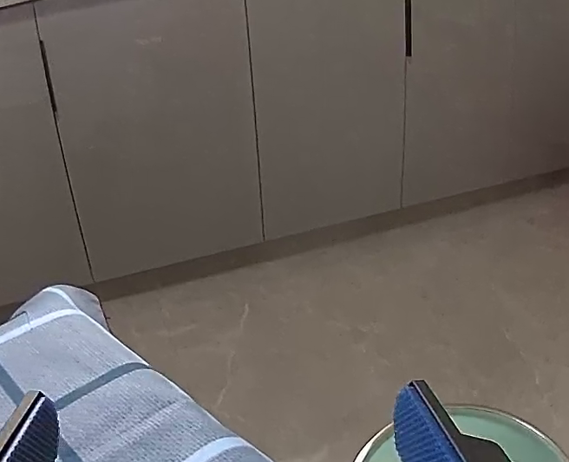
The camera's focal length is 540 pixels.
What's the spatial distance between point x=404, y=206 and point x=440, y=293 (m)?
0.3

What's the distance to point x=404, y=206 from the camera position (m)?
1.5

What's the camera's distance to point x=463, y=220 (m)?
1.5

